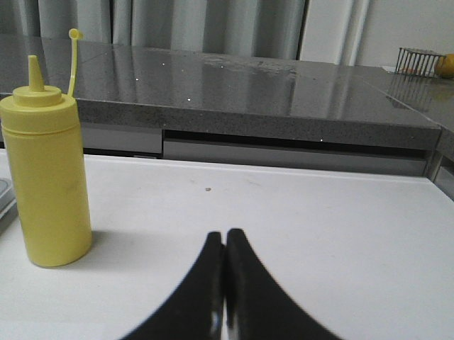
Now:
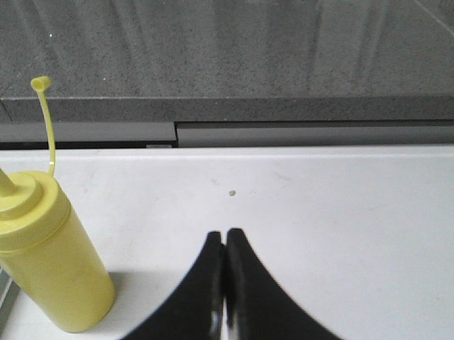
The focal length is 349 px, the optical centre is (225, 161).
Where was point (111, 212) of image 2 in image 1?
[96, 193]
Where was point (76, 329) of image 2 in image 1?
[52, 258]
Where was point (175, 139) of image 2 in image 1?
[160, 152]
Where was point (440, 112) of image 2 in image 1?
[383, 140]
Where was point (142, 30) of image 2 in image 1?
[142, 74]
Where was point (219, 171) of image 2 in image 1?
[197, 175]
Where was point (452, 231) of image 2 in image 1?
[398, 226]
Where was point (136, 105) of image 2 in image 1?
[132, 110]
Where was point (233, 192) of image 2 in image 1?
[209, 189]
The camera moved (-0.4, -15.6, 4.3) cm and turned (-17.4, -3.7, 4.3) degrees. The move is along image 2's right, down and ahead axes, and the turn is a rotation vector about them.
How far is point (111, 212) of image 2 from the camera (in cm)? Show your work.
Same point in image 1: (96, 193)
Lens distortion: small
With the camera's turn undone = (96, 193) rotated by (17.4, 3.7, -4.3) degrees = (118, 95)
Parallax in y = 95 - 212 = -117 px
Pixels from centre = 95 - 161 = -66 px
Depth = (focal length × move down - pixels from centre × move ahead) / parallax = (349 × (-15.6) - (-66) × 4.3) / (-117) = (-5444.4 - (-283.8)) / (-117) = -5160.6 / (-117) = 44.1 cm
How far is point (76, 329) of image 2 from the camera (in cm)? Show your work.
Same point in image 1: (52, 258)
Lens distortion: small
With the camera's turn undone = (52, 258) rotated by (17.4, 3.7, -4.3) degrees = (89, 159)
Parallax in y = 159 - 329 = -170 px
Pixels from centre = 159 - 161 = -2 px
Depth = (focal length × move down - pixels from centre × move ahead) / parallax = (349 × (-15.6) - (-2) × 4.3) / (-170) = (-5444.4 - (-8.6)) / (-170) = -5435.8 / (-170) = 32.0 cm
